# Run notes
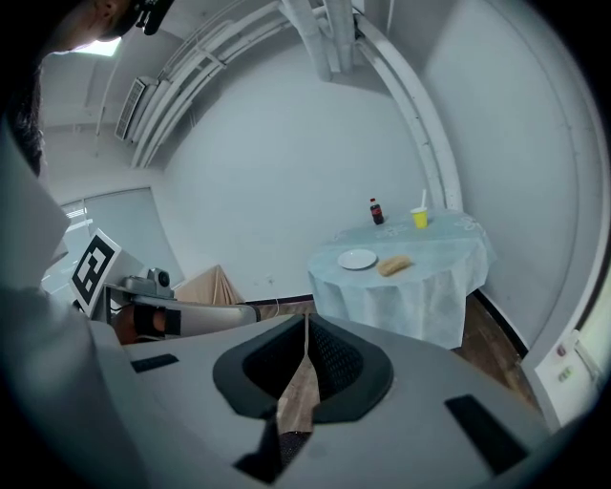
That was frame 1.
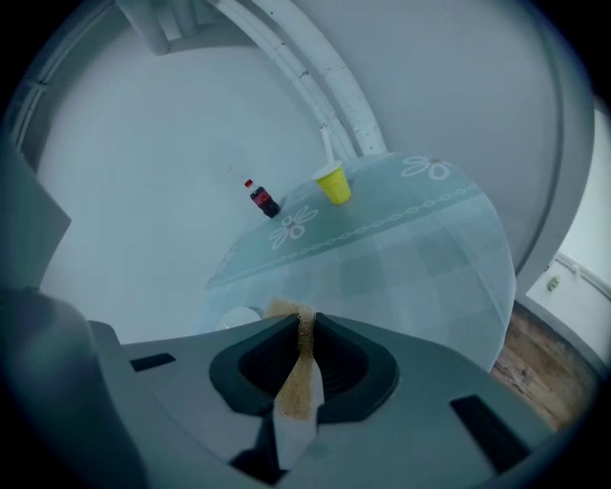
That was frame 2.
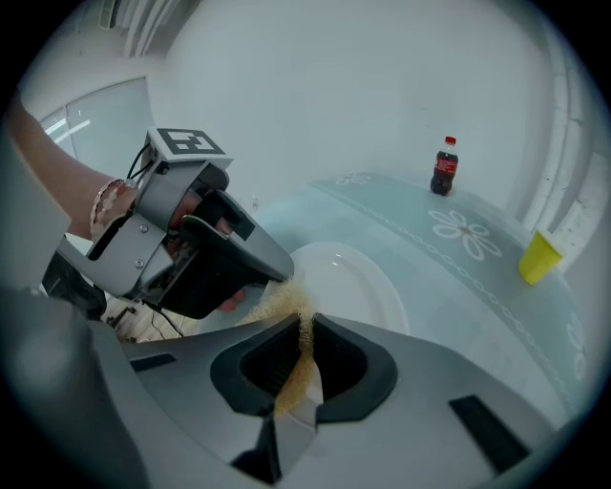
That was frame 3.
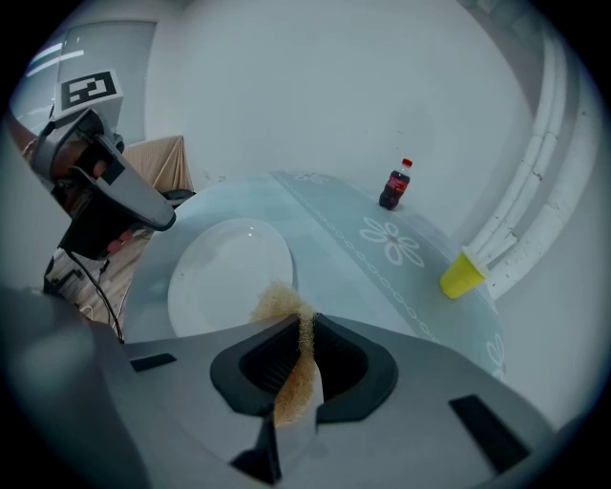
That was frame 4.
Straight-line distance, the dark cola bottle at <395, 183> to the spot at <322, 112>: 58.3 centimeters.
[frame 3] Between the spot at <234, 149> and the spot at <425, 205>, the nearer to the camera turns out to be the spot at <425, 205>.
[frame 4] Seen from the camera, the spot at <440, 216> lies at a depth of 59.2 centimeters.
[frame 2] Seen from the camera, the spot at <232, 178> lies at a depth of 71.3 centimeters.
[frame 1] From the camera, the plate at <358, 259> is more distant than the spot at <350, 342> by 44.6 centimeters.
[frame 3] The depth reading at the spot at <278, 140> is 81.4 centimeters.
